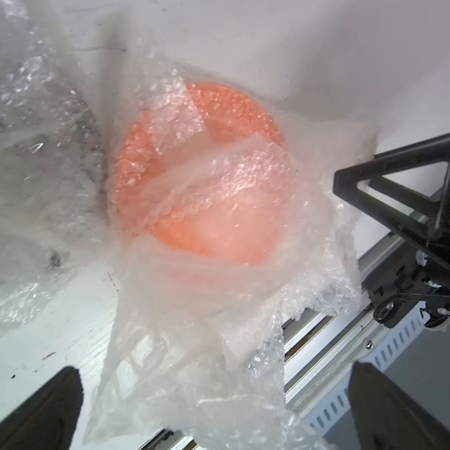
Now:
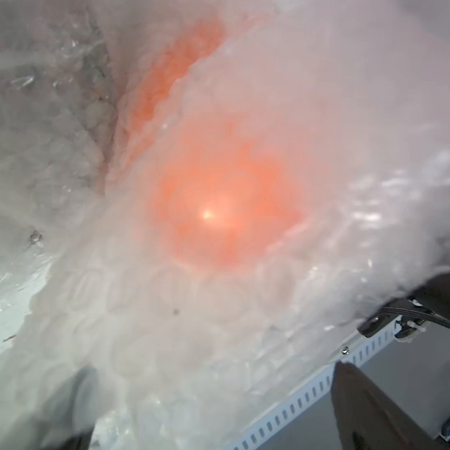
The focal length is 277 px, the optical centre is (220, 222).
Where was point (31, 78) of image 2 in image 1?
[41, 143]
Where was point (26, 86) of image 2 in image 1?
[38, 149]
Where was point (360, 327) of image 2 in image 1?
[376, 317]
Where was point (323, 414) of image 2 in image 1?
hidden
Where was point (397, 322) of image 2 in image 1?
[422, 310]
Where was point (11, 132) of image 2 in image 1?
[31, 181]
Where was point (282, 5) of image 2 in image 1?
[223, 52]
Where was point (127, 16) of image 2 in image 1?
[105, 88]
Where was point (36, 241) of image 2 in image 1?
[56, 261]
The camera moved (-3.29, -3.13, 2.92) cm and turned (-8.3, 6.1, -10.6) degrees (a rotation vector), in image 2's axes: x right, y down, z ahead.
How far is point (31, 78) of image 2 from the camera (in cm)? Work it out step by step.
Match in image 1: (41, 143)
Lens distortion: small, but non-square pixels can throw off triangulation
Estimated depth ≈ 11.7 cm
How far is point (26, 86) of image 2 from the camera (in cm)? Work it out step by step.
Match in image 1: (38, 149)
Lens distortion: small, but non-square pixels can throw off triangulation
Estimated depth ≈ 11.6 cm
